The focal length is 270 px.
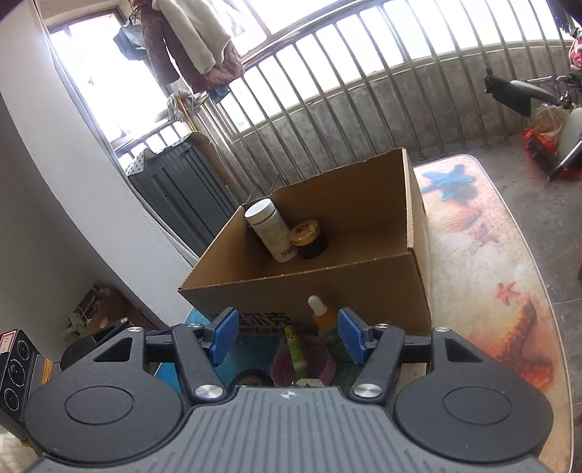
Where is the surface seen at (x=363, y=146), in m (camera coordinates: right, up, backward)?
(0.474, 0.664, -1.617)

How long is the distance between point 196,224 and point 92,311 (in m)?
0.686

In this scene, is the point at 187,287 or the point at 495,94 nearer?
the point at 187,287

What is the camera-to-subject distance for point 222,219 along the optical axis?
55.82 inches

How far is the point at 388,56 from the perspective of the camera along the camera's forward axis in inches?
44.99

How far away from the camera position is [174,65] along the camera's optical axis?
1042 mm

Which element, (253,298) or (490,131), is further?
(490,131)

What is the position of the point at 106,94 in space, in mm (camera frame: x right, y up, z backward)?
(-1364, 1159, -1437)

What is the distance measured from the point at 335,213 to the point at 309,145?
1.494 m

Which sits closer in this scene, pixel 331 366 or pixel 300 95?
pixel 331 366

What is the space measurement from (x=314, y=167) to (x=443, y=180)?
153.4cm

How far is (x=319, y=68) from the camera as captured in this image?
135.1 cm

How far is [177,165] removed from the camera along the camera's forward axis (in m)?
1.220

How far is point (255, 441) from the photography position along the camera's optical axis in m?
0.044

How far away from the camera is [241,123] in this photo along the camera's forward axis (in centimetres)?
186.1

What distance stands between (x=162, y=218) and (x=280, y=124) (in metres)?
1.062

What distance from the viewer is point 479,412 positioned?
43mm

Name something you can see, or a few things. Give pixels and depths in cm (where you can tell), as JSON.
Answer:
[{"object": "window", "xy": [109, 84]}, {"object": "grey cabinet", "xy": [178, 193], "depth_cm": 122.8}, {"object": "railing bars", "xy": [327, 95], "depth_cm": 146.8}, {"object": "cardboard box", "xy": [411, 233], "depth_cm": 19.2}]
